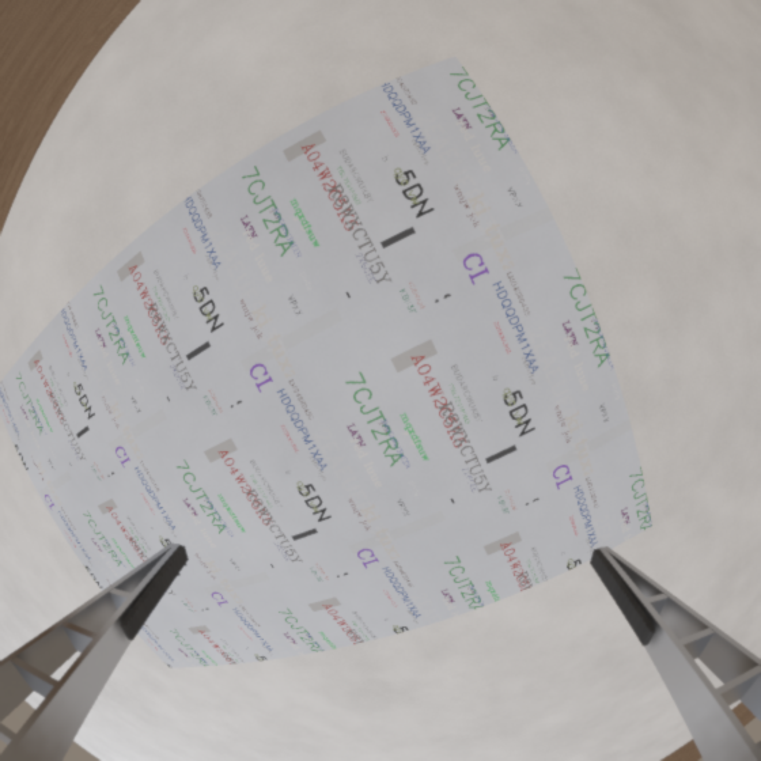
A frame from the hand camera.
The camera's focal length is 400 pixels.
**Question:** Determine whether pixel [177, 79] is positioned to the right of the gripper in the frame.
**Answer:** No.

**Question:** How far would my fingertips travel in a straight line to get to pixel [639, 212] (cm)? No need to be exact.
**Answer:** It measures 15 centimetres.

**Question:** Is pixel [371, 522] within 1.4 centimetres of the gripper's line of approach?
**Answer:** No.

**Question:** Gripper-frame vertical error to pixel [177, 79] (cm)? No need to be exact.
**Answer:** 16 centimetres up in the tool frame.

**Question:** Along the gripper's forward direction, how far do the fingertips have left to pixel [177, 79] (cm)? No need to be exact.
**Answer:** About 7 centimetres along the axis.

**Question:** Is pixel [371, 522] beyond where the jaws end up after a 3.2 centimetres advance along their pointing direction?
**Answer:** Yes.

